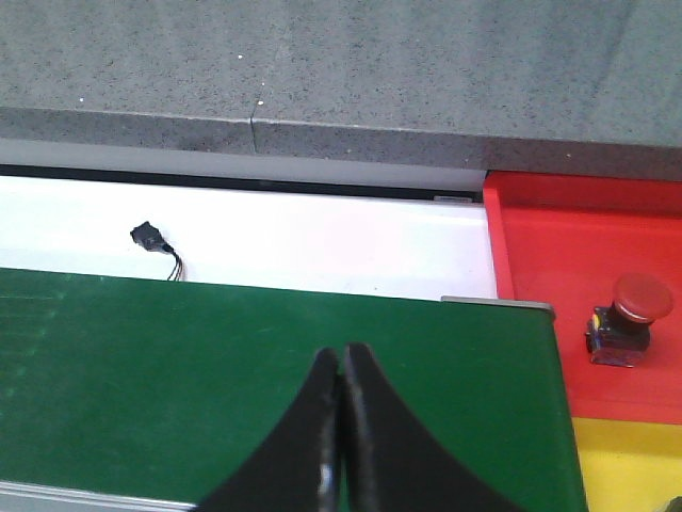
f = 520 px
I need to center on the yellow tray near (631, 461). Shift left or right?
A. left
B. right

B

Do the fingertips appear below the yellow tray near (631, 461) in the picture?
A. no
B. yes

A

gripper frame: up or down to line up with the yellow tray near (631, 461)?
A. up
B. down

B

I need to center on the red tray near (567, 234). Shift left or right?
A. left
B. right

B

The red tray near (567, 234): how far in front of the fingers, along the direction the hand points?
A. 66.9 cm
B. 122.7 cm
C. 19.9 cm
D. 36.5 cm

D

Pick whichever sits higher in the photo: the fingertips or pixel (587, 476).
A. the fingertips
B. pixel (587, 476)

A

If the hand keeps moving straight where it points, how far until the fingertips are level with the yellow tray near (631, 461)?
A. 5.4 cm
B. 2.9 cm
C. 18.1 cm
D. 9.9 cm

C

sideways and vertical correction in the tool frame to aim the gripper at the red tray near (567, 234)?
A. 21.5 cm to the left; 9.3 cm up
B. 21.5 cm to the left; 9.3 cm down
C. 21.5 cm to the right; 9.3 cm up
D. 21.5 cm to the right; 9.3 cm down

D

